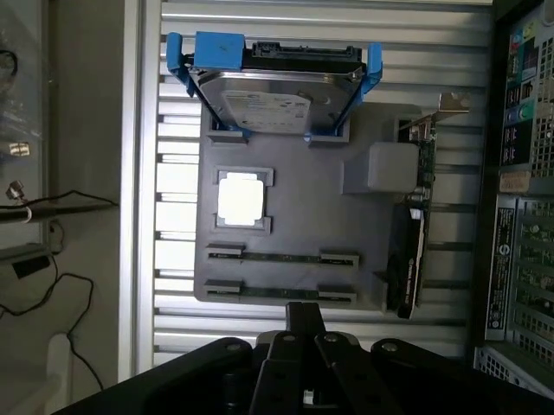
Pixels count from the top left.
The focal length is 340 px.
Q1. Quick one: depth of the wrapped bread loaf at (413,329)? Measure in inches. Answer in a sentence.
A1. I can't spot any wrapped bread loaf.

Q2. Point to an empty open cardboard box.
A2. I don't see an empty open cardboard box.

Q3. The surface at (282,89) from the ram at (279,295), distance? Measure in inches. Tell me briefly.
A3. ~8.0 inches

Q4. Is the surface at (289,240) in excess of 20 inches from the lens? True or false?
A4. false

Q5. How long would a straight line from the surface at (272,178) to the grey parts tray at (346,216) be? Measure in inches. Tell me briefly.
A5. Roughly 3.2 inches in a straight line.

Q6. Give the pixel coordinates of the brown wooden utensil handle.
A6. I don't see the brown wooden utensil handle anywhere in the frame.

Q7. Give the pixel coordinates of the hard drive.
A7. (274,103)

